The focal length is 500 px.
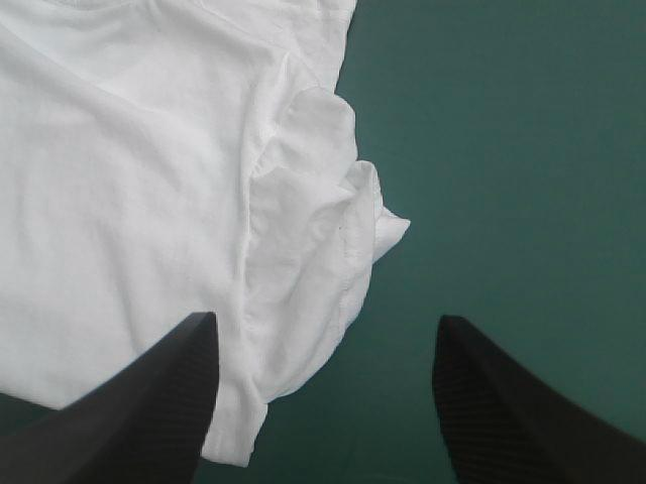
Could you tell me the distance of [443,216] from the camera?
0.331 metres

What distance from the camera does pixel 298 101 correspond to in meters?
0.330

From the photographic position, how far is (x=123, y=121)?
0.326 meters

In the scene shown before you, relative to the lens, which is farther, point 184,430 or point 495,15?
point 495,15

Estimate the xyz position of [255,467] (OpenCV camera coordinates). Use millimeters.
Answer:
(-41, 155, 312)

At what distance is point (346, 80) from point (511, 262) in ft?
0.536

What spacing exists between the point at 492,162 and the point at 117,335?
0.265 metres

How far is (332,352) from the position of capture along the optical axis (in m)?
0.315

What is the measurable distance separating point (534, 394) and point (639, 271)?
0.300m

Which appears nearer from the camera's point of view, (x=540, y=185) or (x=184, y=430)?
(x=184, y=430)

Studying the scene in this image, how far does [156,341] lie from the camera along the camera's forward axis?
0.310 meters

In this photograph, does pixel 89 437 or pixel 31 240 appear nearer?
pixel 89 437

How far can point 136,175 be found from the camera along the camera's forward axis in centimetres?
32.2

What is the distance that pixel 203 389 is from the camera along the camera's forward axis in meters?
0.108

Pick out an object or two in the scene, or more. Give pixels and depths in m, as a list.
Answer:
- crumpled sleeve [323, 222]: 0.316 m

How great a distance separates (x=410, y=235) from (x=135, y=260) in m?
0.177

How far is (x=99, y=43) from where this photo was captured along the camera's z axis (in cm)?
33.3

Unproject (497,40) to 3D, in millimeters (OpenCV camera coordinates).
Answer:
(120, -122, 344)
